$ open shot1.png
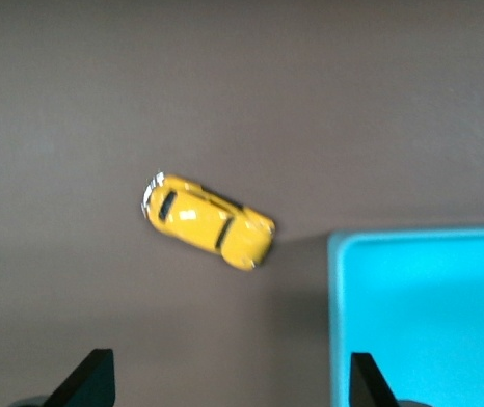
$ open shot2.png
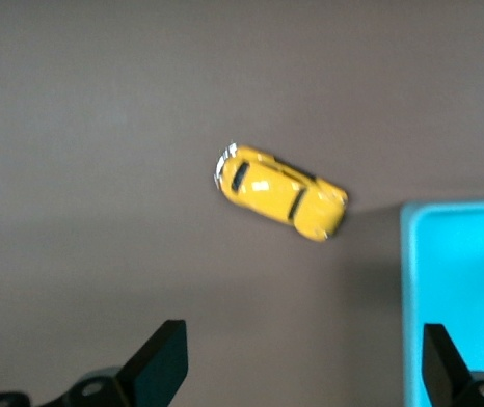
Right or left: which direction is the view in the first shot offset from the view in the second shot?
right
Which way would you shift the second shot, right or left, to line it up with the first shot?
left
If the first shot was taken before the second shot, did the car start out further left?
yes
